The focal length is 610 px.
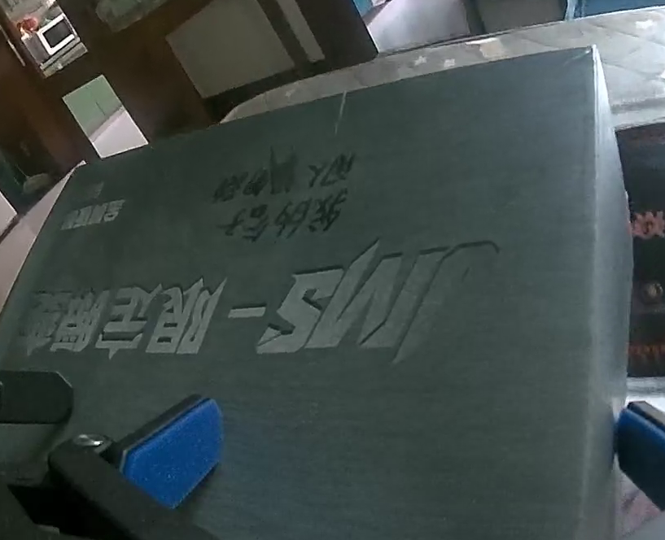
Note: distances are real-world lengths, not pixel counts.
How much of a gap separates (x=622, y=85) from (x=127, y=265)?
41.5 centimetres

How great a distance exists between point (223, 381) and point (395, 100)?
10.6 cm

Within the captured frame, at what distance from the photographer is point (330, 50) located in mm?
2555

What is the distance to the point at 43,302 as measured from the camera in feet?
0.807

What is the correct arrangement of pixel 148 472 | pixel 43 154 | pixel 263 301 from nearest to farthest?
pixel 148 472 < pixel 263 301 < pixel 43 154

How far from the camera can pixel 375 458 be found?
0.423ft

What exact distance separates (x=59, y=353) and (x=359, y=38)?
2.603 metres

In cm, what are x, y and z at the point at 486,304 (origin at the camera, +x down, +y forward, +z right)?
(0.8, 13.8, 3.6)

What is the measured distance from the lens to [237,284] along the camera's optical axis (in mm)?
186

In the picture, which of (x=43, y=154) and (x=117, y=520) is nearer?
(x=117, y=520)

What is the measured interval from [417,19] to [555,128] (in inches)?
119.39

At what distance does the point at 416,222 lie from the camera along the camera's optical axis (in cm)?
16.3

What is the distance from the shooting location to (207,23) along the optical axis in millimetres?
2605

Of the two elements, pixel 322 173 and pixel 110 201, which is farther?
pixel 110 201

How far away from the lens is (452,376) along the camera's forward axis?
131mm

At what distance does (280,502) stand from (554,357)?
2.78 inches

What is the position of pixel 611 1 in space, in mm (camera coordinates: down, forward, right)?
(-696, 1319, 697)

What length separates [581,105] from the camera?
0.156 metres

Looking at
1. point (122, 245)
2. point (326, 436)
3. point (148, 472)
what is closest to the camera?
point (148, 472)

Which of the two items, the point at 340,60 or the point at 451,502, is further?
the point at 340,60

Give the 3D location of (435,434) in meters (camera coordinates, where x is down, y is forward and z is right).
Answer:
(0.036, 0.125, 0.022)

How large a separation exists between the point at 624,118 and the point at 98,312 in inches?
15.39

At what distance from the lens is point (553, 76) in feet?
0.550
